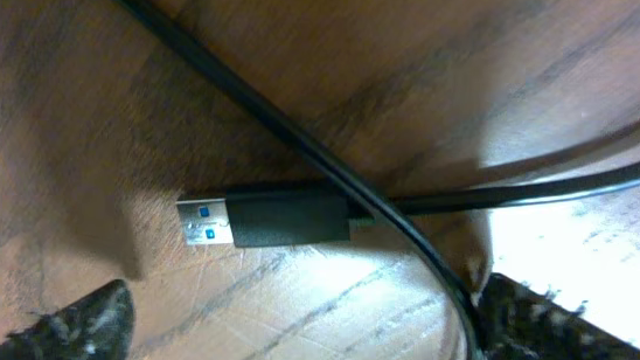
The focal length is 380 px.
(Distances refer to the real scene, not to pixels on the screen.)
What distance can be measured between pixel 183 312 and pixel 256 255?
0.031 metres

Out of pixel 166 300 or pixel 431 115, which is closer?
pixel 431 115

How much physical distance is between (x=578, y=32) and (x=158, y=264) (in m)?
0.109

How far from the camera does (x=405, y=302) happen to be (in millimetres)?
103

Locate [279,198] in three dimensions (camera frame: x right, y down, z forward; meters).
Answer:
(-0.010, 0.004, 0.088)

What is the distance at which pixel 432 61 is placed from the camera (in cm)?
7.7

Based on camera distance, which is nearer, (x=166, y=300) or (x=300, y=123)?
(x=300, y=123)

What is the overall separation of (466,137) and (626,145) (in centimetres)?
3.3

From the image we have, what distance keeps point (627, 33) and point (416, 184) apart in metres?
0.048

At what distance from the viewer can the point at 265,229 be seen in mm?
92

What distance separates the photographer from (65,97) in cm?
8.1

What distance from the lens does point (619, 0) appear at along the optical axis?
0.234 ft

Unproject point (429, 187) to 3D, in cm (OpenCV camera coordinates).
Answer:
(2.5, 0.2, 8.9)

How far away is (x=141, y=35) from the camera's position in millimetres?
76

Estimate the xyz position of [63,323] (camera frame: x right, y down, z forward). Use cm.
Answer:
(-5.1, 2.8, 7.1)

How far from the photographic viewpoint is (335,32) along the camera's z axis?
0.075 metres

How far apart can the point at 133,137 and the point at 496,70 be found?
7.9 cm

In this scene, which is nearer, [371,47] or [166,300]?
[371,47]

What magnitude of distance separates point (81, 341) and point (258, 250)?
43mm

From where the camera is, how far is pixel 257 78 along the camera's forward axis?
0.260ft

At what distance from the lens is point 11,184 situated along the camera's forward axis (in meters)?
0.091
